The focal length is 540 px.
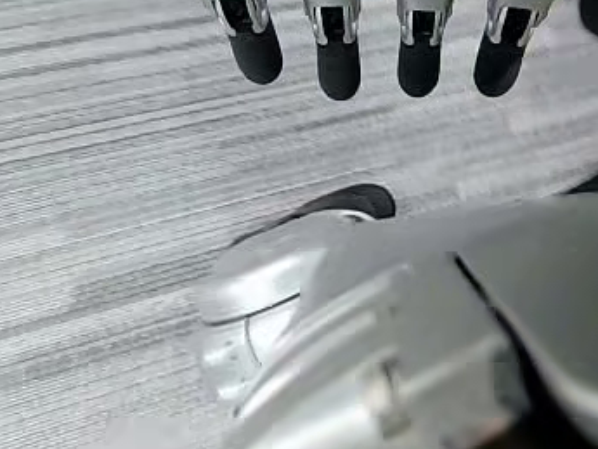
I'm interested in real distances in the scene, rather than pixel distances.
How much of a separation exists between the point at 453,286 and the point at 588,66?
2.057ft

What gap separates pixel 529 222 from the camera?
102 millimetres

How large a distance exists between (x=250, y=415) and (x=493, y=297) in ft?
0.170

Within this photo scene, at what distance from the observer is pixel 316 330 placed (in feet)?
0.371

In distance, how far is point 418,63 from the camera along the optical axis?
6.69 inches

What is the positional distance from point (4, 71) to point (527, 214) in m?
0.601

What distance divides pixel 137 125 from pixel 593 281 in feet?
1.799

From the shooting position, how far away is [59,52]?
0.587 m

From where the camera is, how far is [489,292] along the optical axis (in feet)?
0.299

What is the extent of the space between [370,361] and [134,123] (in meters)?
0.529

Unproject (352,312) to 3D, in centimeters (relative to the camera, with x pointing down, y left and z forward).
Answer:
(1.8, -1.1, 10.9)

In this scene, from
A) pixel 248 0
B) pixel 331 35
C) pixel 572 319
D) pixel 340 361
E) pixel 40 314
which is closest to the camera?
pixel 572 319

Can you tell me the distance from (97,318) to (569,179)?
1.664ft

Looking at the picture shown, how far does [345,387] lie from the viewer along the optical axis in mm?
93

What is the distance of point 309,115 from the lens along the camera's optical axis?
584 mm

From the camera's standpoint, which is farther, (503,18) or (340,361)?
(503,18)

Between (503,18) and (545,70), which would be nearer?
(503,18)

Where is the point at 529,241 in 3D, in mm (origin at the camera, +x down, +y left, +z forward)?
(3, -42, 96)

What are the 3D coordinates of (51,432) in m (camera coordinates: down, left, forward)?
(0.181, 0.214, 0.518)

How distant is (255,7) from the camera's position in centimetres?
14.4

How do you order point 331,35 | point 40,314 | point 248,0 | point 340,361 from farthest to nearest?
point 40,314
point 331,35
point 248,0
point 340,361

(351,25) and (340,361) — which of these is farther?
(351,25)

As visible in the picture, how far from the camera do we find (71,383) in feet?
1.725
